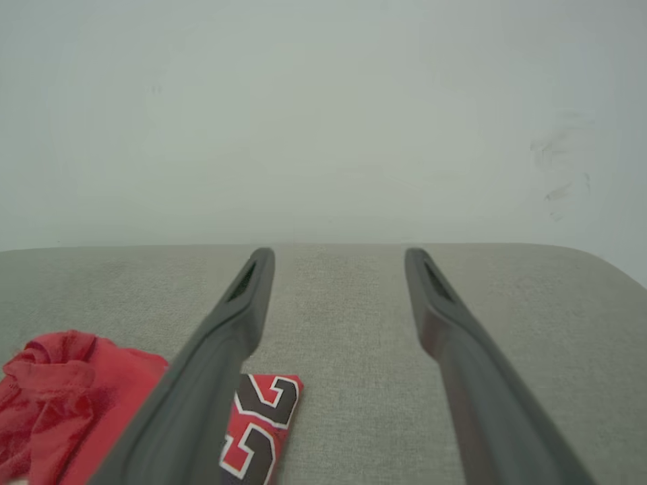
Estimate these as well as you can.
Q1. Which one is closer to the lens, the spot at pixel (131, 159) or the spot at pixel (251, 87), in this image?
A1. spot at pixel (251, 87)

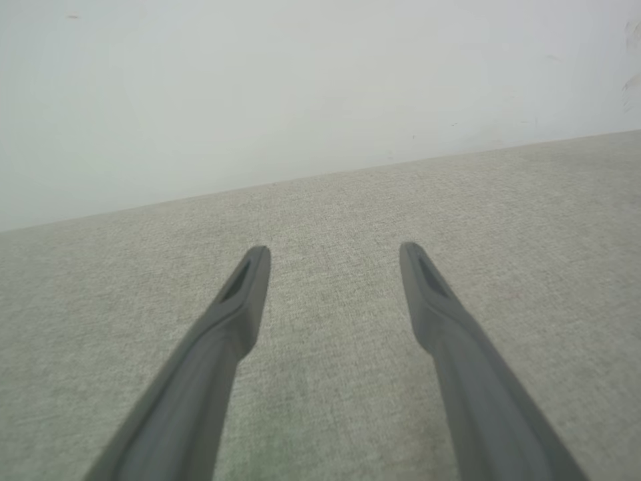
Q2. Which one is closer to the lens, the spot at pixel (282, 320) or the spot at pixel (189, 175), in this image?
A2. spot at pixel (282, 320)

